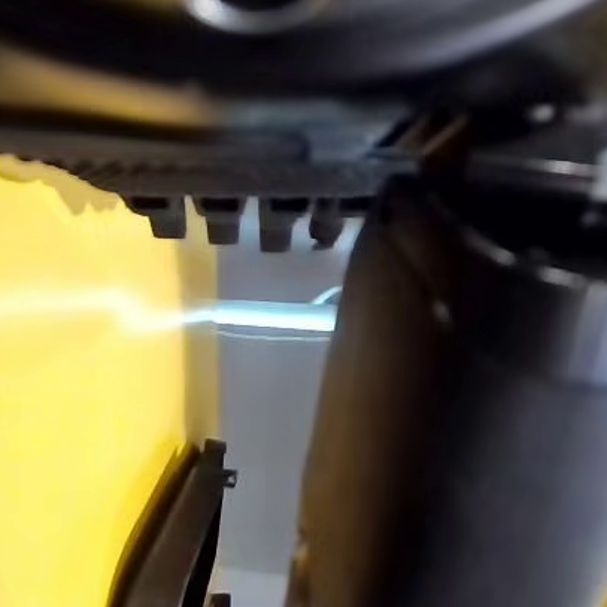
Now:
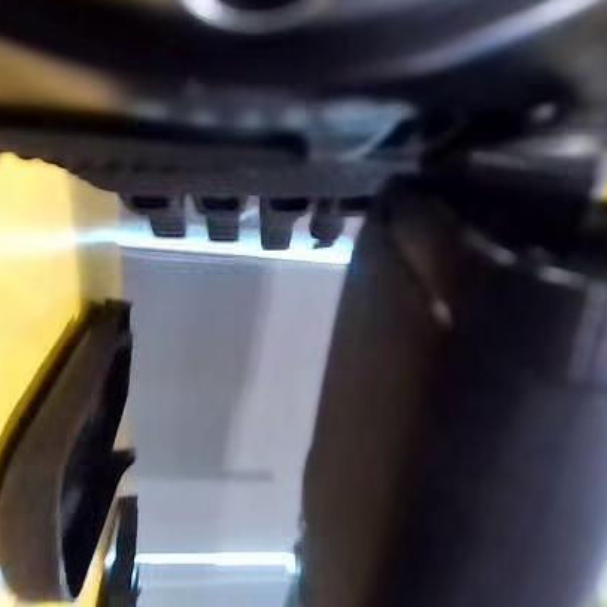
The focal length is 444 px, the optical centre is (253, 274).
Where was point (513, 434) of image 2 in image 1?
on the gripper
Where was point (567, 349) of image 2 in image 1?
on the gripper
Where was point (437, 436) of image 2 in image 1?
on the gripper
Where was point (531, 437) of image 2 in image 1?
on the gripper
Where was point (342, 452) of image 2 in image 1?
on the gripper
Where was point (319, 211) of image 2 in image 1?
on the gripper
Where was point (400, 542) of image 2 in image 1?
on the gripper
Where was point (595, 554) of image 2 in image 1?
on the gripper
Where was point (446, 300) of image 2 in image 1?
on the gripper
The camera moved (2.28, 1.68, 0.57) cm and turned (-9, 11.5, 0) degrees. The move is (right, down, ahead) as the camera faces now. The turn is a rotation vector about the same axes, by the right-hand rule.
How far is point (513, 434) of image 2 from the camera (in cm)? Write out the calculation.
Same point in image 1: it moves with the camera, so can't triangulate
Depth ≈ 4.7 cm
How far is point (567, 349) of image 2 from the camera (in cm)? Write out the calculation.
Same point in image 1: it moves with the camera, so can't triangulate
Depth ≈ 4.3 cm
